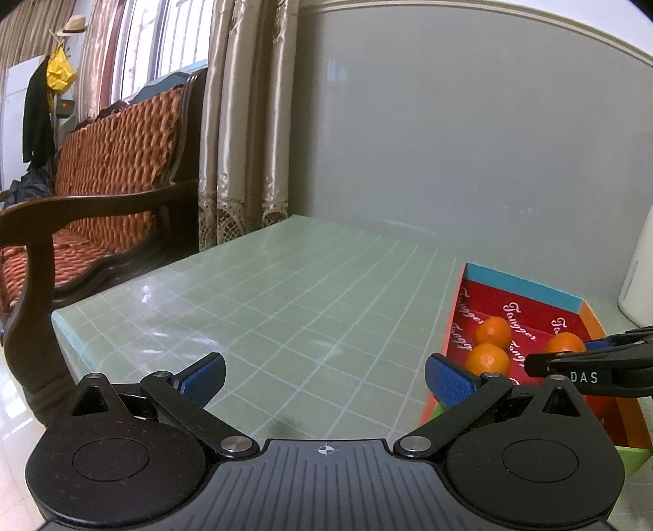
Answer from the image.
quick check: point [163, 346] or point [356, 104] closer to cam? point [163, 346]
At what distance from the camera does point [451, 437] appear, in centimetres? 6.1 cm
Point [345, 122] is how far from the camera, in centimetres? 60.6 cm
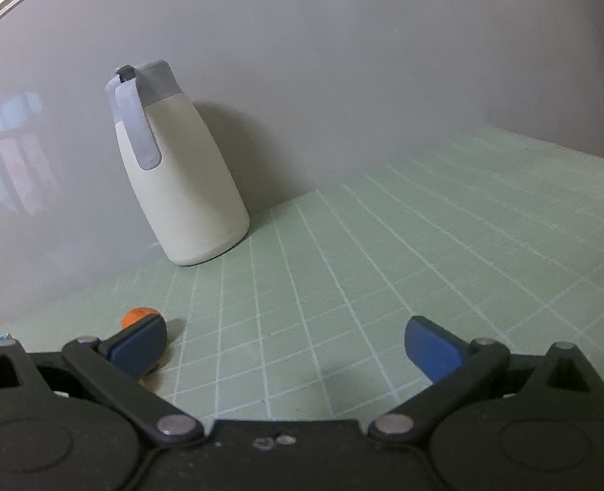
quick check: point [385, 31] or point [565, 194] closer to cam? point [565, 194]
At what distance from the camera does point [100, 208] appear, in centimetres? 55.3 cm
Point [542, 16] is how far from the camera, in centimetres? 51.1 cm
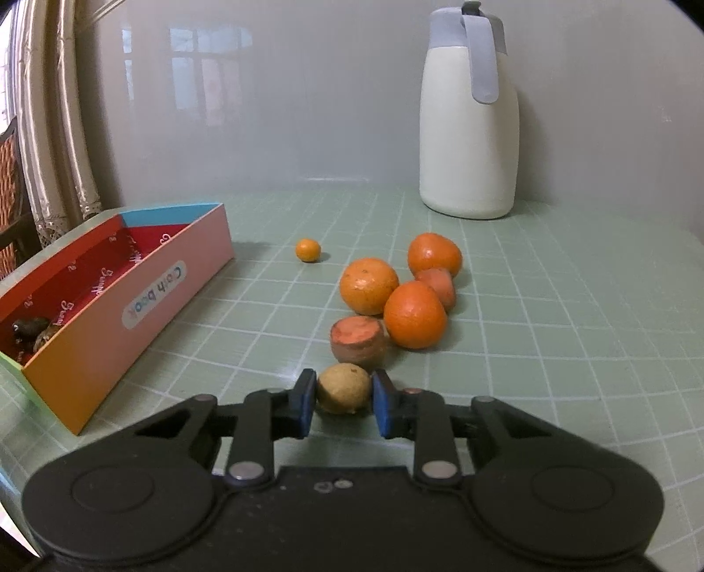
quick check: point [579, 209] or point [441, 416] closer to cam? point [441, 416]
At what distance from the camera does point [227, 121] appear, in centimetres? 49.9 cm
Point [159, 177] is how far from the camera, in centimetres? 59.6 cm
